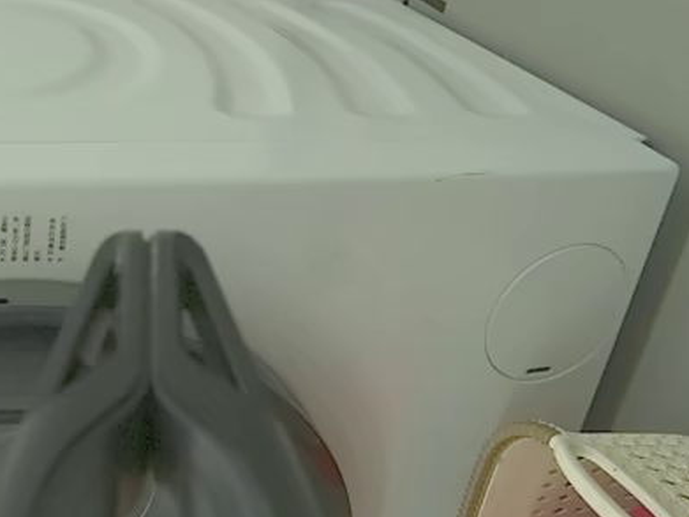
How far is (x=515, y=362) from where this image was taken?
1.575 ft

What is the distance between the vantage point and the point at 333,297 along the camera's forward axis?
40.0 centimetres

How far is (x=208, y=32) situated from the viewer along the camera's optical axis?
473mm

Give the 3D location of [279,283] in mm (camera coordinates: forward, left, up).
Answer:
(382, 28, -10)

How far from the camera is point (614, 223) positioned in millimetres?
454

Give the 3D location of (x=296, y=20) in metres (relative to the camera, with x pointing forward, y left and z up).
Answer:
(0.519, 0.027, 0.142)

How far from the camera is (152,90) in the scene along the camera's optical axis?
1.299 feet

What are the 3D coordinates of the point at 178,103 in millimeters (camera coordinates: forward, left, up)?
(388, 74, 70)

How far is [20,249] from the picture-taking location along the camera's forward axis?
1.054ft

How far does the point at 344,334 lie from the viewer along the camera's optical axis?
0.416 m

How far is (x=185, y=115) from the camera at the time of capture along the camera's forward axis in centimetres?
38.1

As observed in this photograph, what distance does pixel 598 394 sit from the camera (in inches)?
21.37
